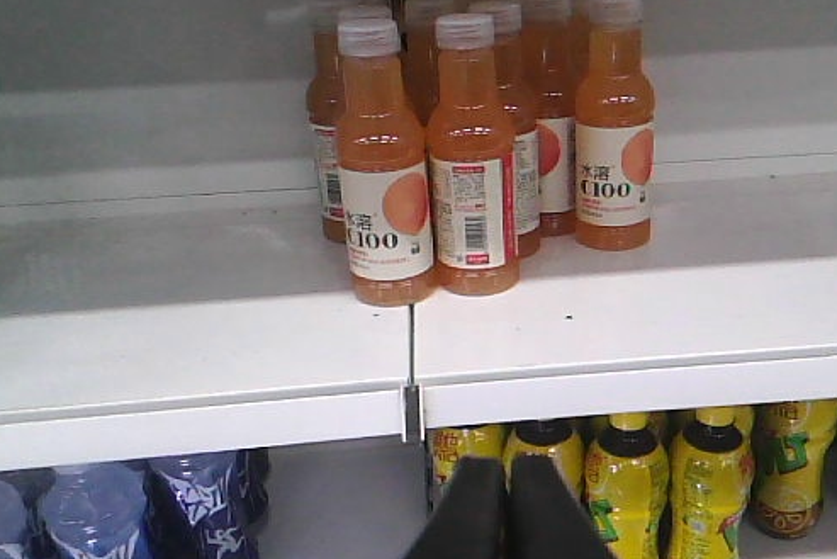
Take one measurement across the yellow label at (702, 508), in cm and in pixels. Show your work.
Physical size ~ 5.4 cm
Opposite edges: (672, 505), (741, 513)
Apparent size = sqrt((741 - 672)**2 + (513 - 505)**2) = 69 px
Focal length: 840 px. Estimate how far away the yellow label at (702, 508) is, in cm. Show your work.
Depth = focal length * physical size / apparent size = 840 * 5.4 / 69 = 65.7 cm
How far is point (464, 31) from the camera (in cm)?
55.7
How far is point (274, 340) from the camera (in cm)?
58.3
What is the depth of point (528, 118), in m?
0.64
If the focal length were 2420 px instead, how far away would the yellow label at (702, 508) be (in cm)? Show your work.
Depth = focal length * physical size / apparent size = 2420 * 5.4 / 69 = 189.4 cm
